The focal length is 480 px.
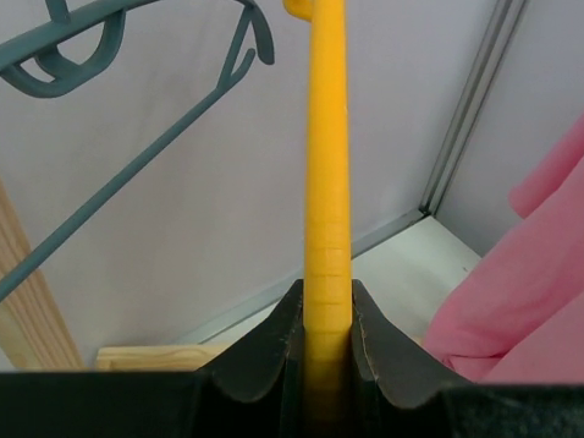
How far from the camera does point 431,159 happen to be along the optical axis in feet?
2.660

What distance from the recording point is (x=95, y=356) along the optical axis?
0.571m

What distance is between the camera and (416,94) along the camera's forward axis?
660 mm

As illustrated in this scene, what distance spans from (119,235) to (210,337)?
236 millimetres

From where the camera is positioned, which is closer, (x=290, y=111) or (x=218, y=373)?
(x=218, y=373)

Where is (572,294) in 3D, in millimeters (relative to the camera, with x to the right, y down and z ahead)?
(295, 79, 479)

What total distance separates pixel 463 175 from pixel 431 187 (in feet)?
0.210

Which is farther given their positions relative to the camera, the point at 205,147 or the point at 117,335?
the point at 117,335

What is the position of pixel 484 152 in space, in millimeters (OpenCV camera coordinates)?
(321, -111, 776)

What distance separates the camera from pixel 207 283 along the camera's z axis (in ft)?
2.038

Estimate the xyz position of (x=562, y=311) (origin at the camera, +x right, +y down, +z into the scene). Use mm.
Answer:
(268, 91, 451)

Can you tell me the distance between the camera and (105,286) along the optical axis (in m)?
0.514

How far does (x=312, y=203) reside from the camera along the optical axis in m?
0.111

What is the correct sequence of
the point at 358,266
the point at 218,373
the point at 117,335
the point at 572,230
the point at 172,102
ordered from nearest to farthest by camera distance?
the point at 218,373 < the point at 172,102 < the point at 572,230 < the point at 117,335 < the point at 358,266

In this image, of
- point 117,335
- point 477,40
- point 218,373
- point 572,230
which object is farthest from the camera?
point 477,40

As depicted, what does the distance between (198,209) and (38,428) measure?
1.652 feet

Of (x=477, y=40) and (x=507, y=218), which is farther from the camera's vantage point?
(x=507, y=218)

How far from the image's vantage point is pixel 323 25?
0.136m

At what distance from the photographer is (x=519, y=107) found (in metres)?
0.697

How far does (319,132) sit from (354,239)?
0.693 metres

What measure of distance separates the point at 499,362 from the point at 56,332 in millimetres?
444

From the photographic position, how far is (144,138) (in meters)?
0.430

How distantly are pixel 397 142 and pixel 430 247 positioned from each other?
0.687 ft
